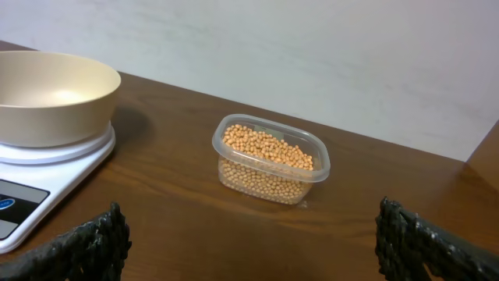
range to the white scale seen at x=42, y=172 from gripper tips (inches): 11.5
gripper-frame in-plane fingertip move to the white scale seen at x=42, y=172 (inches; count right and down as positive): -9.0, 3.0
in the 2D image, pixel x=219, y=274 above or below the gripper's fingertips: below
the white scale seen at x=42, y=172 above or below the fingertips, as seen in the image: above
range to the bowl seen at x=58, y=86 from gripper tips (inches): 15.5
